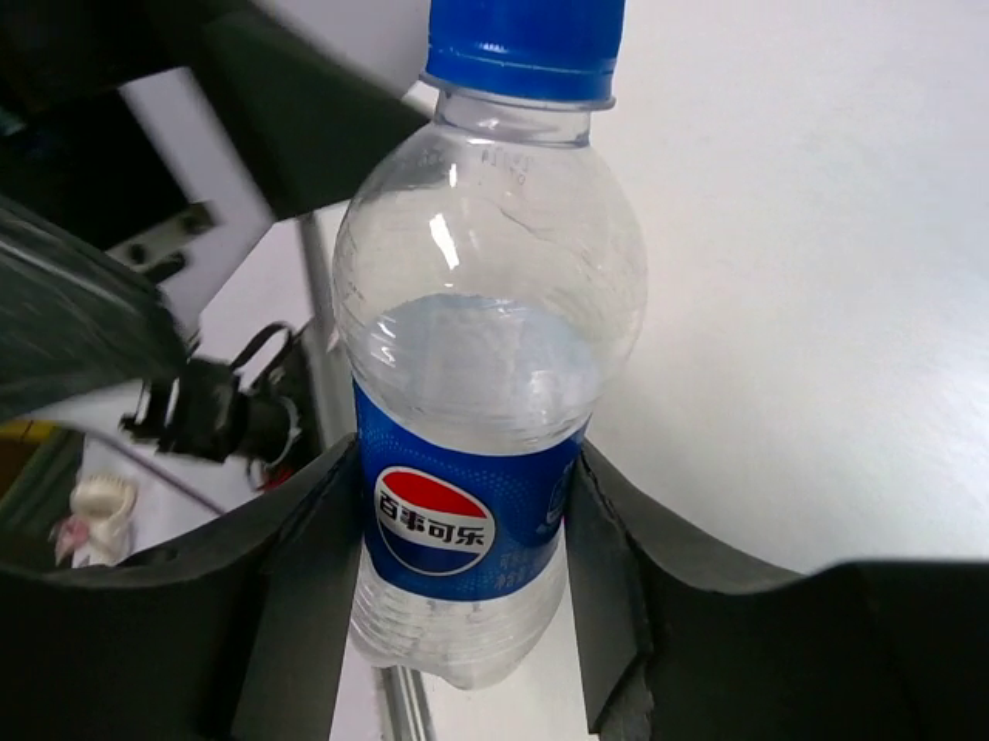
the bottle lateral displacement = Right by 0.5 cm
distance from fingertips to the blue label = 3.3 cm
